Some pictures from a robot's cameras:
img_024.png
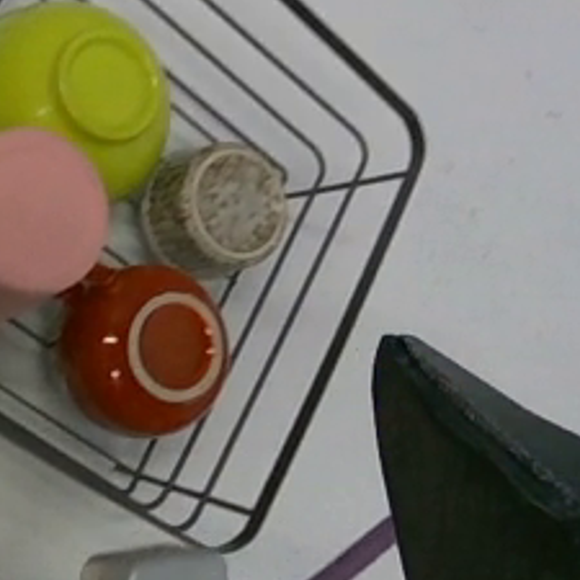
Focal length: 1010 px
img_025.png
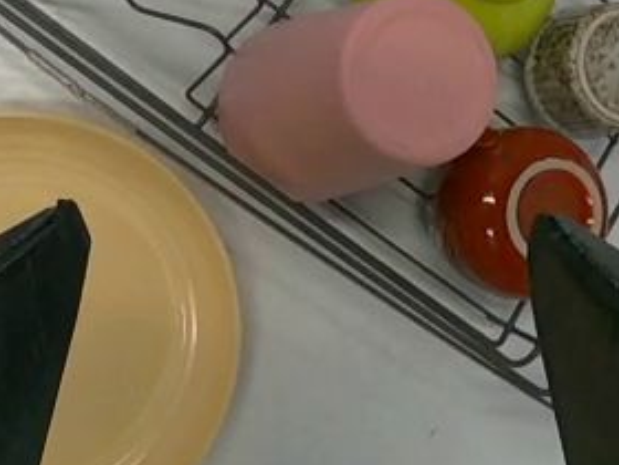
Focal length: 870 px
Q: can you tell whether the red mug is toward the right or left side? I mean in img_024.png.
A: Left
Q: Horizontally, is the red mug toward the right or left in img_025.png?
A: Right
